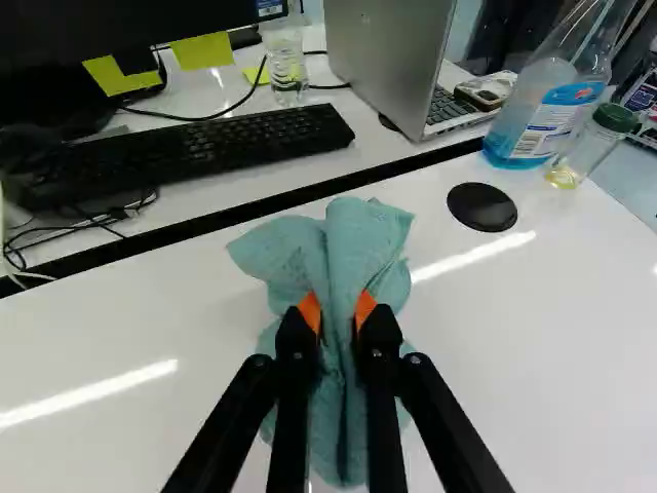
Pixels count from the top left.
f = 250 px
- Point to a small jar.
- (x=590, y=149)
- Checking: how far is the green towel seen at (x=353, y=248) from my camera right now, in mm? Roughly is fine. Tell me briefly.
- It's 149 millimeters away.
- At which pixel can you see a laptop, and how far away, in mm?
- (x=395, y=62), 344 millimeters
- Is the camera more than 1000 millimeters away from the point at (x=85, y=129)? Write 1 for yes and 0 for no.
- 0
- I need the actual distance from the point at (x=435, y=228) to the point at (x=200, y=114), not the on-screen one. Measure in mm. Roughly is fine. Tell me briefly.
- It's about 448 millimeters.
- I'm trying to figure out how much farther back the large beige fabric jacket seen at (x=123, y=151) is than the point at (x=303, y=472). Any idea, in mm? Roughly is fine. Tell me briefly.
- I can't tell, because I don't see any large beige fabric jacket.
